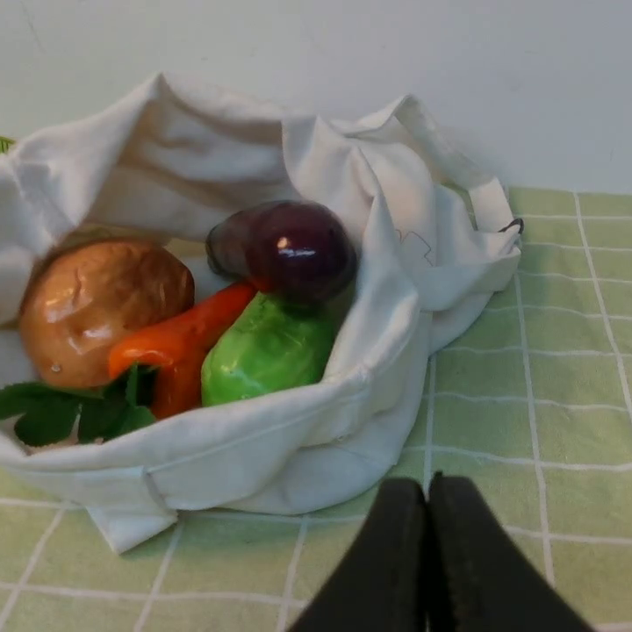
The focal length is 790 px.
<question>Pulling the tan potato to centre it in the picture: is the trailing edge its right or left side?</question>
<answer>left</answer>
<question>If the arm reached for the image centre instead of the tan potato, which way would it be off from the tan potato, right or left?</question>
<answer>right</answer>
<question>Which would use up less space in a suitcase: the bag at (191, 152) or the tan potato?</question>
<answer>the tan potato</answer>
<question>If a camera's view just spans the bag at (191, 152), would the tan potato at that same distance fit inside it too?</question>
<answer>yes</answer>
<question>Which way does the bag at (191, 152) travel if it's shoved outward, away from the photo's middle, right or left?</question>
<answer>left</answer>
